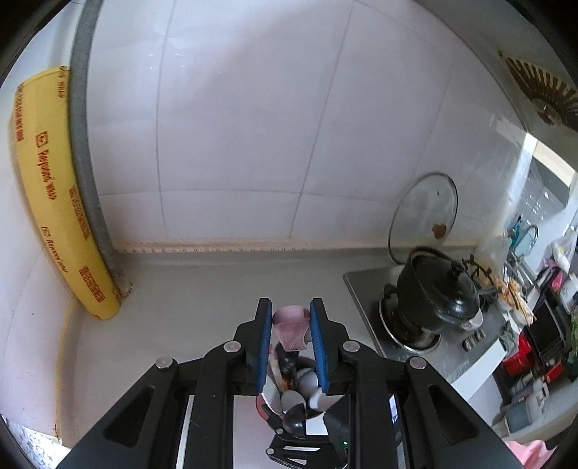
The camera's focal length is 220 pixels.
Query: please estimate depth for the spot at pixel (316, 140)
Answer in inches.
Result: 15.3 inches
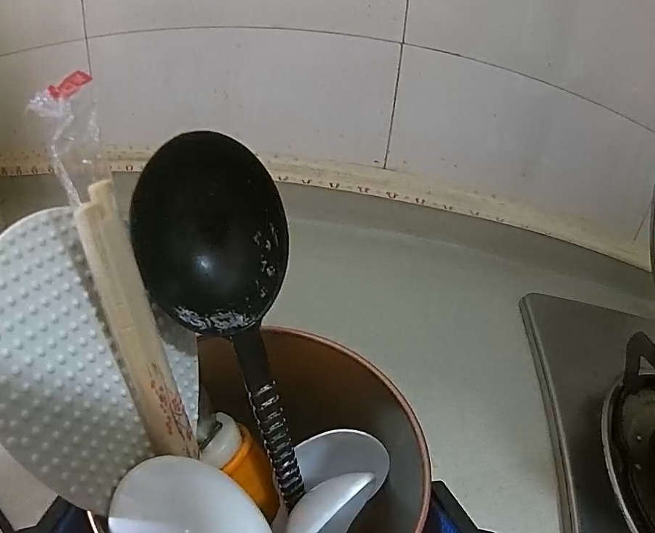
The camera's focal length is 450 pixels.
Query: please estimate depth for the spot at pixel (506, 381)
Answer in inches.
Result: 12.4 inches
